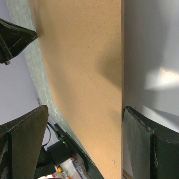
**Do you know how far the fingertips are from the board near x=87, y=67? In cm, please. Number only.**
6.2

